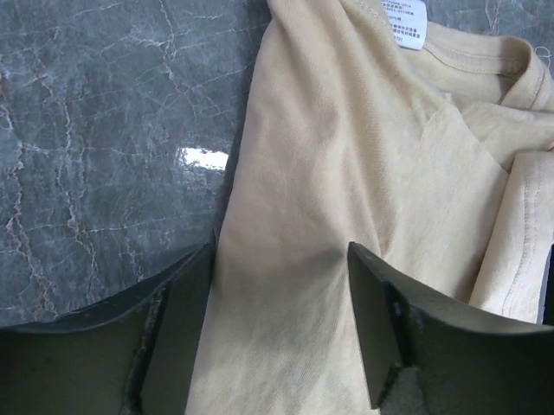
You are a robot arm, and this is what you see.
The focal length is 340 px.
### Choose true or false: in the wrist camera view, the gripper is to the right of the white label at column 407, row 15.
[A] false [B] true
A

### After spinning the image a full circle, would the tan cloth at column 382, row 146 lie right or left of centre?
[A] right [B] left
A

